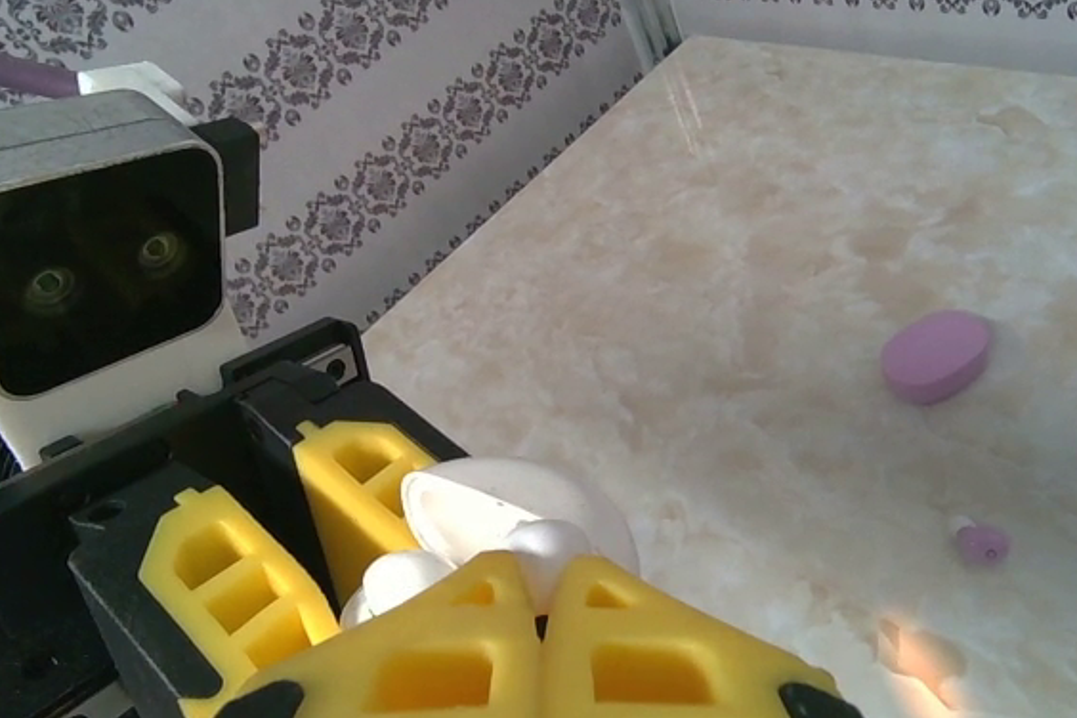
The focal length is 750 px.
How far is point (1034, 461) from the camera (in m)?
0.383
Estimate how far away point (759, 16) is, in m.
0.751
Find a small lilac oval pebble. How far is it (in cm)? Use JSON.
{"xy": [932, 358], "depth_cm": 41.8}
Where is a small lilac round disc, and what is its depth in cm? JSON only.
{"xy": [980, 543], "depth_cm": 35.8}
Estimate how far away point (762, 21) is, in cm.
75.2
